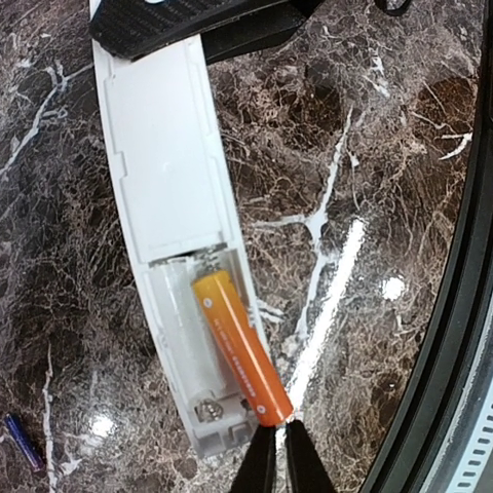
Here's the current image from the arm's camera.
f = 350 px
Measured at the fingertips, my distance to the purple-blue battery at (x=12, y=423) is 20.1 cm.
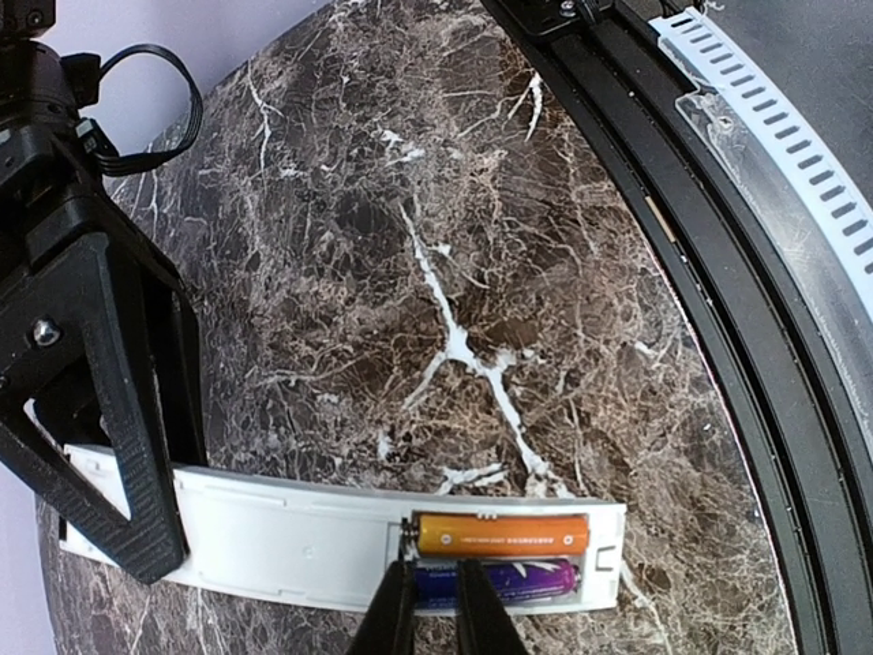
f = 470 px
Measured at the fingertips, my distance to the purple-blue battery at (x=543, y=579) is 2.7 cm.
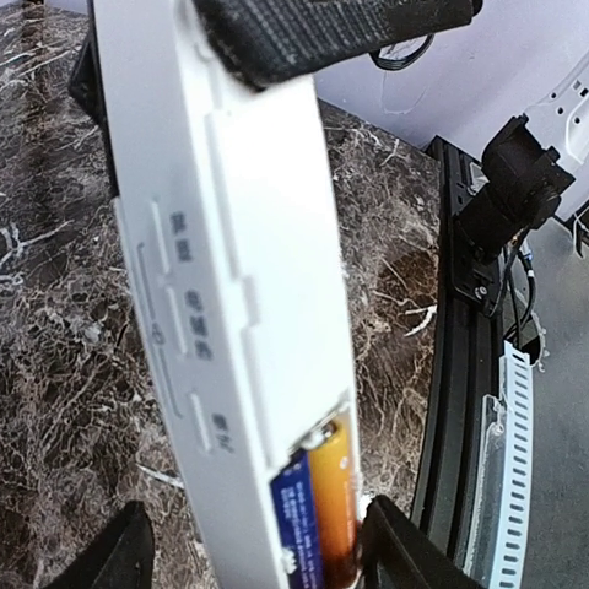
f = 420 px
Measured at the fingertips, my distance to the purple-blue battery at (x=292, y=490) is 4.0 cm.
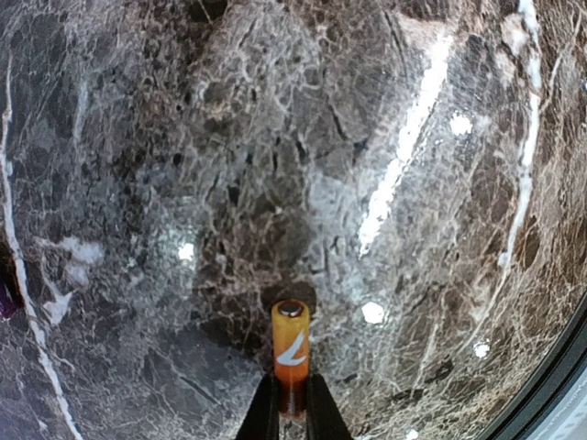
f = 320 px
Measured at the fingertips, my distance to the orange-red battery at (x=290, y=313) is 3.2 cm.
